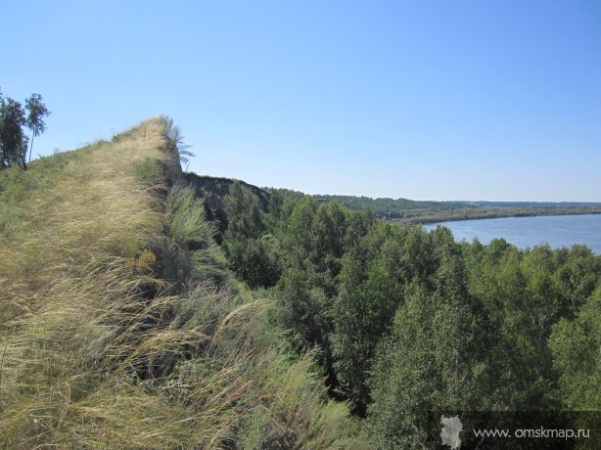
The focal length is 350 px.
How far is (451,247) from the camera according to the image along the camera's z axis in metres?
23.7

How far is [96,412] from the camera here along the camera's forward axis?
1.98 meters

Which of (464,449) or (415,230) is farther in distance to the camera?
(415,230)

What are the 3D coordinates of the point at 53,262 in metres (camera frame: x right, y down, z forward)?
(-2.54, 0.39, 3.63)

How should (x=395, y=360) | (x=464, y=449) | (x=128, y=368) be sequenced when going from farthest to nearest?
(x=395, y=360) → (x=464, y=449) → (x=128, y=368)

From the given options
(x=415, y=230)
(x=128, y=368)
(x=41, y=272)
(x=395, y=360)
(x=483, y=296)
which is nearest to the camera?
(x=128, y=368)

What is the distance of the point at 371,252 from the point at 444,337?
60.9 feet

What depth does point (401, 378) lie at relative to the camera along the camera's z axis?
1233 cm

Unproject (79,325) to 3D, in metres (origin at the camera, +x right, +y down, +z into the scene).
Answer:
(-1.64, 0.74, 2.62)

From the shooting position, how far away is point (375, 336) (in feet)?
61.1

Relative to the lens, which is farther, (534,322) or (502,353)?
(534,322)

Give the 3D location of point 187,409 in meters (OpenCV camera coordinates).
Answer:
(-0.78, 1.28, 2.45)

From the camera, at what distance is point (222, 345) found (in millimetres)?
3697

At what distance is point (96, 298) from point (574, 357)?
17599mm

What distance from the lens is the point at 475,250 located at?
4448 cm

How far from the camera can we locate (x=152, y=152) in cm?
982

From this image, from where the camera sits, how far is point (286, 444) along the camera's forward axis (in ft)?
10.8

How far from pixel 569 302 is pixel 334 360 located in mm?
15870

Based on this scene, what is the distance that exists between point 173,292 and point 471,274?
91.4 feet

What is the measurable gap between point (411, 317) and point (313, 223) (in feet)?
58.8

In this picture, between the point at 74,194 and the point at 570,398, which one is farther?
the point at 570,398

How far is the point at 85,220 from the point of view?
15.3 feet

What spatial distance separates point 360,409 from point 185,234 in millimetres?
15081
